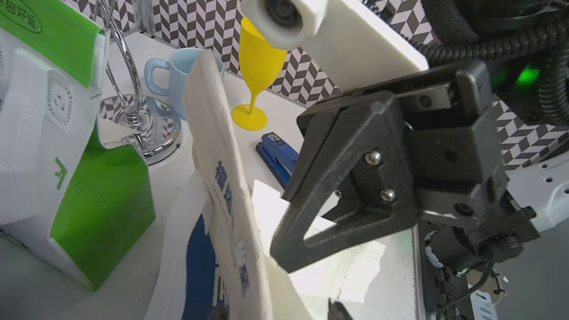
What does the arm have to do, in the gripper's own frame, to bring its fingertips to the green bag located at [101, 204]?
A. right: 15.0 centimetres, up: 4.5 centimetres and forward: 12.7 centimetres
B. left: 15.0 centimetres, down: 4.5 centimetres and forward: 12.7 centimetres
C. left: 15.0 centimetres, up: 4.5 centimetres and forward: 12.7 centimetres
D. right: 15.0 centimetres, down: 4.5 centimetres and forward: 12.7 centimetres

B

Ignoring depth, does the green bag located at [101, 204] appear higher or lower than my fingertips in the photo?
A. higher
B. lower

A

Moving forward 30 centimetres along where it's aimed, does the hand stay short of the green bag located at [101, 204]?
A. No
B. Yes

A

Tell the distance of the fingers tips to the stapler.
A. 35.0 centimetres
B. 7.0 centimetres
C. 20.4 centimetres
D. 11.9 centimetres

A

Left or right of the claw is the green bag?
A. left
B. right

A

